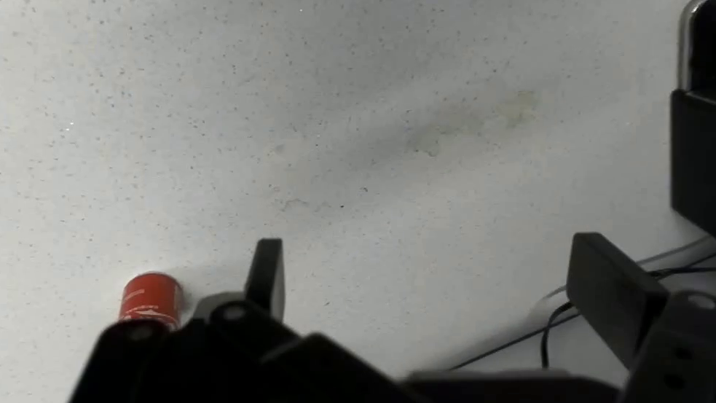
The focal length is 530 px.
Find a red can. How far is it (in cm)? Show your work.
Location: (151, 299)
Endpoints: (123, 293), (179, 304)
Size in pixels = √((179 - 123)² + (304 - 293)²) = 57 px
True size ≈ 5.5 cm
Depth = focal length · true size / size in pixels = 530 · 5.5 / 57 = 51.1 cm
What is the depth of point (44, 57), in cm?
41.1
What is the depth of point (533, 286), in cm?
65.8
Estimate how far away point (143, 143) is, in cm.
46.2
